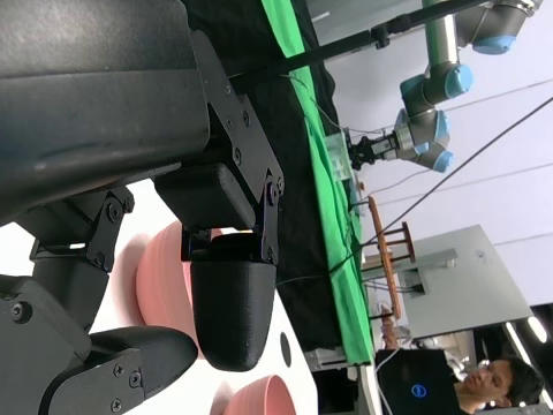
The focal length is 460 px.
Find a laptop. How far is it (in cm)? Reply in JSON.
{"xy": [415, 379], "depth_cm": 172.2}
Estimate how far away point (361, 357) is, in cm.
125.6
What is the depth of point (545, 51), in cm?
195.7
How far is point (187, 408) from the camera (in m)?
0.388
